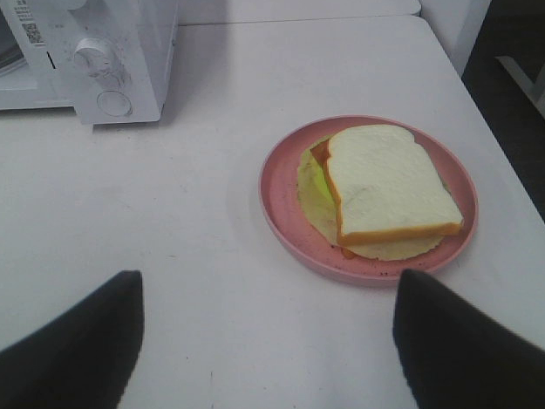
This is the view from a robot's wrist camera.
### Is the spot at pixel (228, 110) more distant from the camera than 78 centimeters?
no

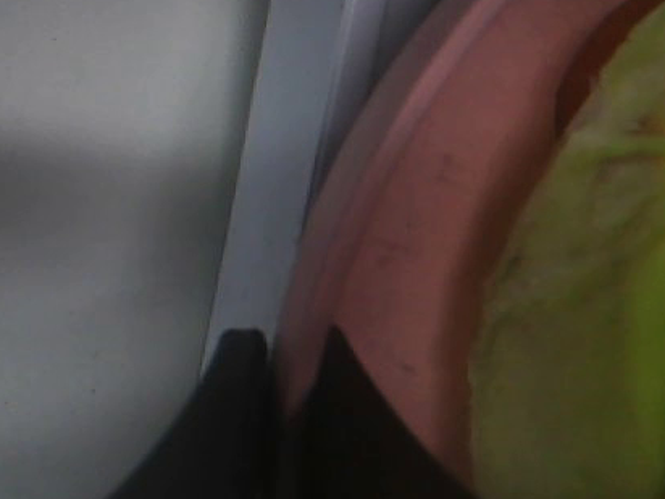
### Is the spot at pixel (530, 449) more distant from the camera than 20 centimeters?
no

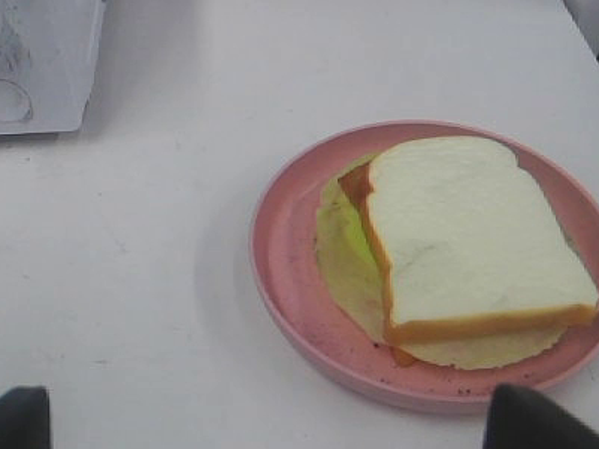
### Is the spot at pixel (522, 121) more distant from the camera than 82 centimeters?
no

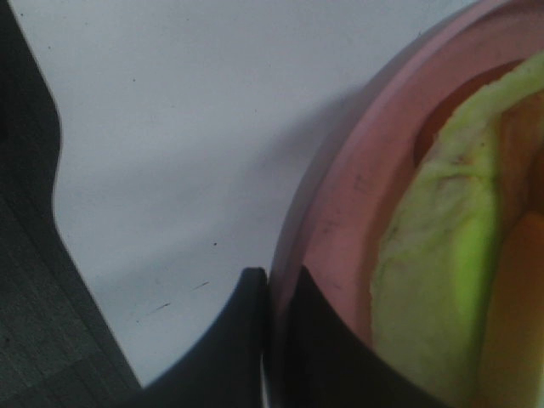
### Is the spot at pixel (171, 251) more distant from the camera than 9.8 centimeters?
yes

